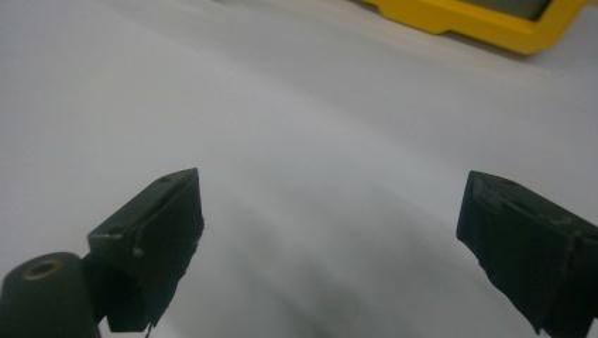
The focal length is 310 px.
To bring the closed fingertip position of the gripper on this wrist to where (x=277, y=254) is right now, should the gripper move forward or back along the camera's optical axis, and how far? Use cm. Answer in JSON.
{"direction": "forward", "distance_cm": 3.5}

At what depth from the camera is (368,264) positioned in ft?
0.473

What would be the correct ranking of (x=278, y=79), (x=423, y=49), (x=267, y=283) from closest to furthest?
1. (x=267, y=283)
2. (x=278, y=79)
3. (x=423, y=49)

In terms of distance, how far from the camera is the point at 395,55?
0.238 m

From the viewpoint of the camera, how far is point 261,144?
18.7 cm

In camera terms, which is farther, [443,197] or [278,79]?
[278,79]

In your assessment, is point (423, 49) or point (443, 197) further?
point (423, 49)

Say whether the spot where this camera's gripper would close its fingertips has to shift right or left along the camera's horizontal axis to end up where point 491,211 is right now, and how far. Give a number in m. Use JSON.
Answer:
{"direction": "right", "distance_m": 0.043}

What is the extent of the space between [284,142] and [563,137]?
0.173 m

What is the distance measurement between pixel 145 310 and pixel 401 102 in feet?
0.629

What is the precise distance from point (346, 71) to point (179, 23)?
6.10 inches

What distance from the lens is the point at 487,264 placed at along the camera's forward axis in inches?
3.30

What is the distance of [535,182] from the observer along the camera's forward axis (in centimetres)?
16.9

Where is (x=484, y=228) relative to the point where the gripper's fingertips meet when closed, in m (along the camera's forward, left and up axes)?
(-0.029, -0.042, -0.010)

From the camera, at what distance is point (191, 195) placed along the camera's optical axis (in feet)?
0.269

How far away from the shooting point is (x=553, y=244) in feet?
0.214

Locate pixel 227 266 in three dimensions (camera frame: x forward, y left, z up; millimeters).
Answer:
(144, 33, -46)

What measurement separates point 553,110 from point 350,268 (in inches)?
7.02

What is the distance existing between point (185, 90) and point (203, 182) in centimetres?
8.1

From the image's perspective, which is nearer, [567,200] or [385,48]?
[567,200]

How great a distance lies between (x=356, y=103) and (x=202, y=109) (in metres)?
0.103

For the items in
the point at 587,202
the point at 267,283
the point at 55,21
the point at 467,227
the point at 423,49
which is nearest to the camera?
the point at 467,227

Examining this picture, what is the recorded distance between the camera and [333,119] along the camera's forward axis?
199 millimetres

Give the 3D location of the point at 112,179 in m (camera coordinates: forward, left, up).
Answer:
(0.173, 0.106, -0.006)

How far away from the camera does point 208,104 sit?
0.680ft

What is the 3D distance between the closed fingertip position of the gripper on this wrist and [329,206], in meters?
0.052

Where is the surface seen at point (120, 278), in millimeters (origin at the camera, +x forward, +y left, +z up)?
(61, 36, -22)
